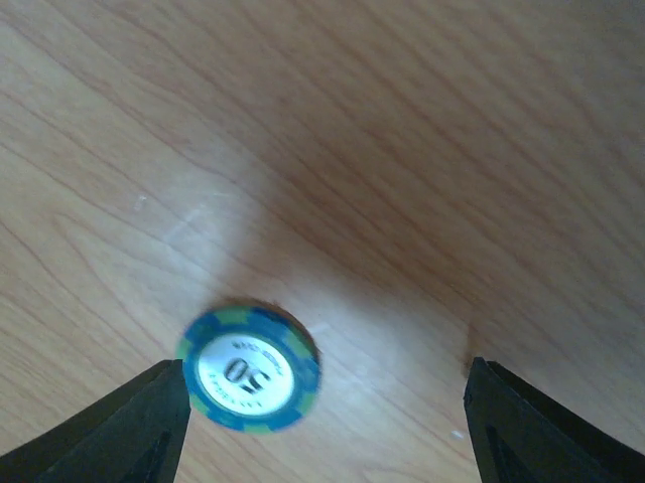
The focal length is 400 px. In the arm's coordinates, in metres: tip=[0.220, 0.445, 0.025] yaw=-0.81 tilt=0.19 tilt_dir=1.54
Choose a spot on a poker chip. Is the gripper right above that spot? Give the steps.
Poker chip: pixel (252, 369)
Where the gripper would land: (332, 358)
Offset right in the picture ~ -0.021 m
Offset up in the picture ~ -0.003 m
Picture right, in the arm's axes = (cos(yaw), sin(yaw)) = (cos(-0.81), sin(-0.81)) = (0.689, -0.724)
Picture up, in the arm's axes = (-sin(yaw), cos(yaw)) = (0.724, 0.689)
Move = offset right * picture right + offset up * picture up = -0.021 * (0.689, -0.724) + (-0.003) * (0.724, 0.689) = (-0.017, 0.013) m
Goal = tip + move = (0.220, 0.445) + (-0.017, 0.013) = (0.203, 0.458) m
Length of the move = sqrt((-0.017)**2 + 0.013**2) = 0.021 m
Lined up (within 0.02 m)? 0.021 >= 0.02, so no
